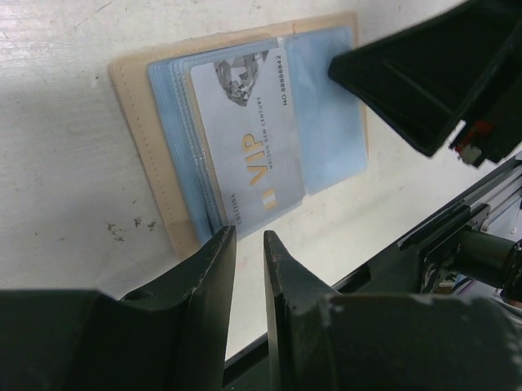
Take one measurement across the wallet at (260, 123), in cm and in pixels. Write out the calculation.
Actual size ≈ 10.3 cm
Edges: (228, 33), (291, 208)
Apparent size = sqrt((291 - 228)^2 + (208 - 33)^2) = 186 px
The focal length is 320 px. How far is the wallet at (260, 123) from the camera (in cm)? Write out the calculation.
Distance from the camera = focal length * actual size / apparent size = 320 * 10.3 / 186 = 17.7 cm
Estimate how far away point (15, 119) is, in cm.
11.3
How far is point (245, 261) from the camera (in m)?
0.202
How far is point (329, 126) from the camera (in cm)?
21.5
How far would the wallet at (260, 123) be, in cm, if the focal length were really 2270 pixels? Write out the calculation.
Distance from the camera = focal length * actual size / apparent size = 2270 * 10.3 / 186 = 125.7 cm
